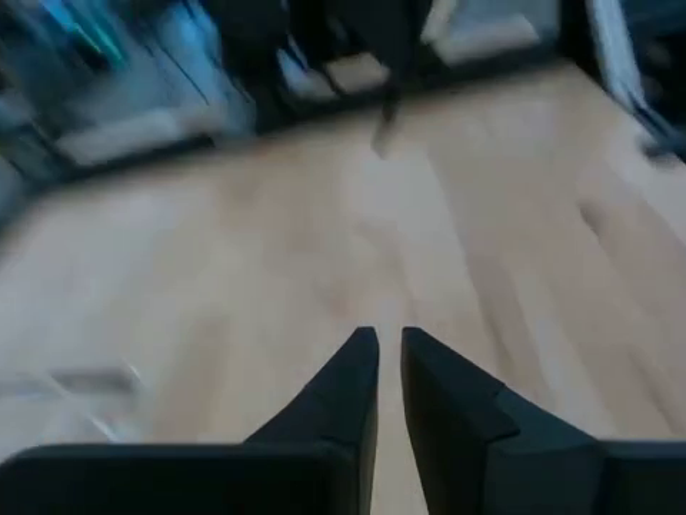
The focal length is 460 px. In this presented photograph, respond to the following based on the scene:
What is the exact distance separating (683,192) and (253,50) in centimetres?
44.8

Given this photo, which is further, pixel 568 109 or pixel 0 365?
pixel 568 109

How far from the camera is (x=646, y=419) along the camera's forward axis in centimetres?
23.6

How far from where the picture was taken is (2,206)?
609mm

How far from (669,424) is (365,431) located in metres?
0.242

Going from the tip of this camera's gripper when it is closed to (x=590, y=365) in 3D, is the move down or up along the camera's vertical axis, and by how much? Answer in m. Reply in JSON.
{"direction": "down", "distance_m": 0.042}

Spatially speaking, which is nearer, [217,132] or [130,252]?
[130,252]

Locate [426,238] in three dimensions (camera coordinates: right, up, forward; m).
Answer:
(0.068, 0.016, 0.381)

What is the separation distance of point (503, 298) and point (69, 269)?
0.434 meters

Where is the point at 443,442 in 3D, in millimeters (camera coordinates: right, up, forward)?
(16, -30, 74)

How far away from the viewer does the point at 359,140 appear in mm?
531

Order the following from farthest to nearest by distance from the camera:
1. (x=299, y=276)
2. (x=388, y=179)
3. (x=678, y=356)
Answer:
1. (x=388, y=179)
2. (x=299, y=276)
3. (x=678, y=356)

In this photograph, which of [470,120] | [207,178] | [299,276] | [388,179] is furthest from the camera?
[207,178]

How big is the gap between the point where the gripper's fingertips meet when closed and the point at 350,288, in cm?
25.1

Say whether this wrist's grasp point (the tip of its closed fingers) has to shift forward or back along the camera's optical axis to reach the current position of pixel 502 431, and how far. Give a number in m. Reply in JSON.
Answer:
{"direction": "back", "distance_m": 0.050}

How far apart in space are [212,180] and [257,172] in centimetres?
5.9

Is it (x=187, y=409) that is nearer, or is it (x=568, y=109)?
(x=187, y=409)

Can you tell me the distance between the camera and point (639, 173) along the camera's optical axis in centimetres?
37.6

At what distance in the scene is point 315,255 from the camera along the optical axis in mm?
399

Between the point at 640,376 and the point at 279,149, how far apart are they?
0.441 m

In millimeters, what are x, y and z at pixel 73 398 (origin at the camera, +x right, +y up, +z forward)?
(-205, -107, 347)

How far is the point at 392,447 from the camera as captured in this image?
259 millimetres

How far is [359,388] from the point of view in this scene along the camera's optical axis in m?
0.072

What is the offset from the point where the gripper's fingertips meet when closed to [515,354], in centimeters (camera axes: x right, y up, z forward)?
(9.6, -3.9, 17.4)

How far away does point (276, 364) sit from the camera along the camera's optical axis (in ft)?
1.059

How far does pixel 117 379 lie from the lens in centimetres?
34.9

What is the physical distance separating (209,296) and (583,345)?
28.4cm
